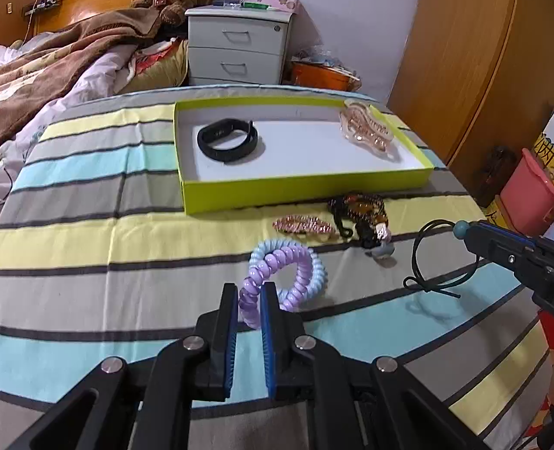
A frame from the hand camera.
What depth does the camera see pixel (159, 62) at? (in mm)
Approximately 781 mm
Can you tell how far pixel (67, 289) is from the camera? (in mm)
Approximately 143 mm
Tell me the distance from the camera to pixel (314, 240). (in mm)
Approximately 215 mm
At what distance from the camera does pixel (135, 119) appear? (in mm)
Approximately 289 mm
